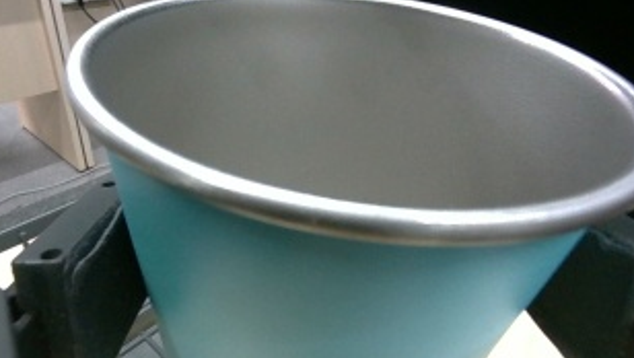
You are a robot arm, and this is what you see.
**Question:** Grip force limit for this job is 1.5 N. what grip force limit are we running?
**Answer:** 1.5 N

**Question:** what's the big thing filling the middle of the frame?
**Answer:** a cup

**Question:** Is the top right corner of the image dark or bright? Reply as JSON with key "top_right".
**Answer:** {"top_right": "dark"}

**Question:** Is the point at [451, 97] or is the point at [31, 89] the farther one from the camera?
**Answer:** The point at [31, 89].

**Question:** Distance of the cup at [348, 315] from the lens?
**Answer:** Roughly 5.3 cm.

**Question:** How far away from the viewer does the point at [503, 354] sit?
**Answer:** Roughly 29.4 cm.

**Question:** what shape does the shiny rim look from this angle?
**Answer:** an oval

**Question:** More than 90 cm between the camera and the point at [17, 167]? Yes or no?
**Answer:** Yes.

